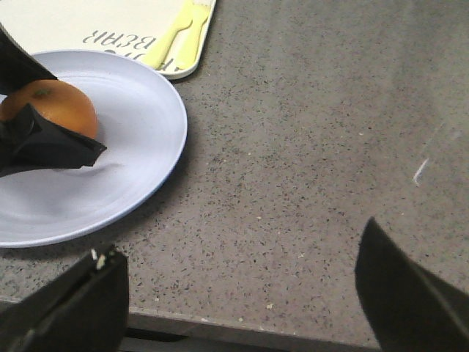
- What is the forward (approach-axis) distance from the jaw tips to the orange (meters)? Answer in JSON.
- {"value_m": 0.184}
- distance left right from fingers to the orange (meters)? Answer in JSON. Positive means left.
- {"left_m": 0.137}
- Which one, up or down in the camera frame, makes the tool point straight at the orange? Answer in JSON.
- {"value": "up"}
